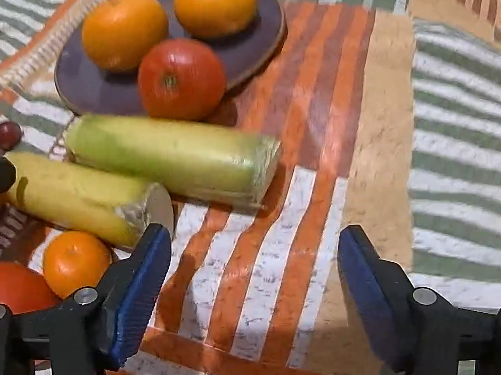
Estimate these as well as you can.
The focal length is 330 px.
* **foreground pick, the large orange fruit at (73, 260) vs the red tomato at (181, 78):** large orange fruit
